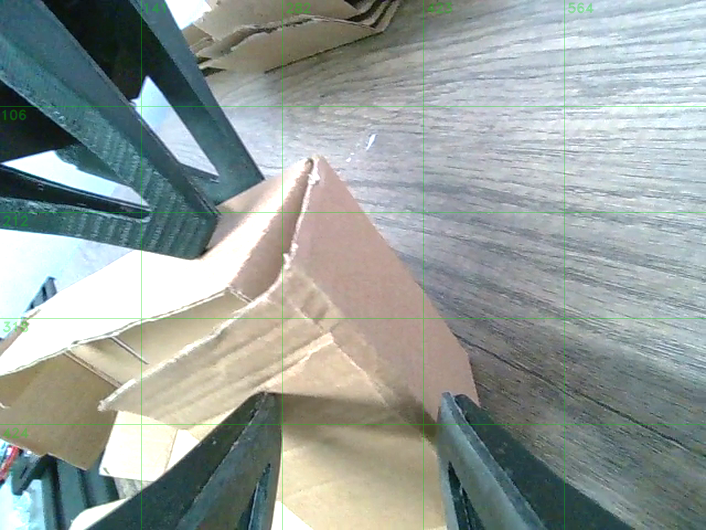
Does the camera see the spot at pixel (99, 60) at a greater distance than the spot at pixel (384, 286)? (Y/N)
Y
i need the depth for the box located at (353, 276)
9.5 centimetres
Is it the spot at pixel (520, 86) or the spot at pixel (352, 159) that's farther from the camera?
The spot at pixel (352, 159)
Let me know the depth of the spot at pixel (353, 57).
32.8 centimetres
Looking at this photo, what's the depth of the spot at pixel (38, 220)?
10.7 centimetres
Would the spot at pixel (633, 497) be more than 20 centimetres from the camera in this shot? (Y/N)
N
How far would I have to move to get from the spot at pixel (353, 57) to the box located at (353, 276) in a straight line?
28.3 centimetres
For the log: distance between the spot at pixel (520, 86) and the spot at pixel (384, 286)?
14.7 centimetres
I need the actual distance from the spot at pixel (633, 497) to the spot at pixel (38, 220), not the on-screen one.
16.7 centimetres
